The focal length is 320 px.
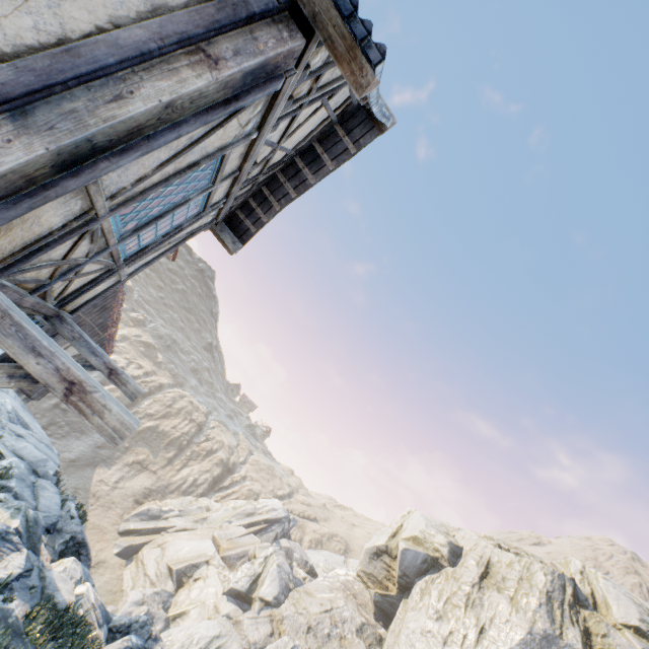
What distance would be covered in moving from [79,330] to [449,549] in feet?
107

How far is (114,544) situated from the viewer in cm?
2784

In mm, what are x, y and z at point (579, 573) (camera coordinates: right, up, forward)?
(18236, -17801, 23203)

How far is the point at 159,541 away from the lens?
29.8 meters

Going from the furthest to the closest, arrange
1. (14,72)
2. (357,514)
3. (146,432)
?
1. (357,514)
2. (146,432)
3. (14,72)

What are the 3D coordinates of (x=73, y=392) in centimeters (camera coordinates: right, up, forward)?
(-170, -46, 220)

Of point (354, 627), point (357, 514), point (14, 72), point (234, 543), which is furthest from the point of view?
point (357, 514)

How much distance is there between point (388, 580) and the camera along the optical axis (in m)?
28.5

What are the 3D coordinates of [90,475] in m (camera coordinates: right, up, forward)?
(-22.97, -14.80, 31.89)

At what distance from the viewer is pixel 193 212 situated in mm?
4641

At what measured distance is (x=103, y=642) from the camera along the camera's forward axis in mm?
6211

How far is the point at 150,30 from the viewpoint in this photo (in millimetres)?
2029

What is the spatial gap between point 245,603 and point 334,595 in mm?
7228

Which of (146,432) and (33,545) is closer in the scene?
(33,545)

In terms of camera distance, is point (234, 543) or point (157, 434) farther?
point (157, 434)

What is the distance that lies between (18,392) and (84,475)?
22.0 m

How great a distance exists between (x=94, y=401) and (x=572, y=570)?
33.8 metres

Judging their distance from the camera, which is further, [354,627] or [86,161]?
[354,627]

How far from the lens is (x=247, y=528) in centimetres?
3381

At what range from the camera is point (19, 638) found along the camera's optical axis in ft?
17.2

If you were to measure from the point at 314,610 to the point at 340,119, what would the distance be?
3246 cm

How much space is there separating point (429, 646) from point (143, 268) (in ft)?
93.2

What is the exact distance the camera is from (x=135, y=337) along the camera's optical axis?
5838 cm
